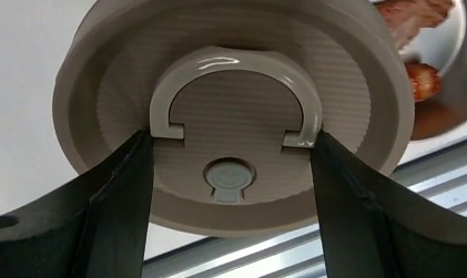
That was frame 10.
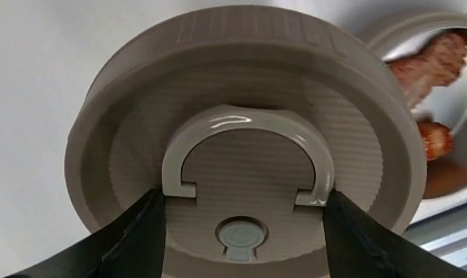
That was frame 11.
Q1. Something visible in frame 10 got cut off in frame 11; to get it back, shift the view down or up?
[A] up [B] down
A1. B

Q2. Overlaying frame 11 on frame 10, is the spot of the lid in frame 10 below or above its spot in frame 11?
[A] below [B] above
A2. B

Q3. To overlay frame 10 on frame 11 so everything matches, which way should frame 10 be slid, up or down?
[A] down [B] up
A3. A

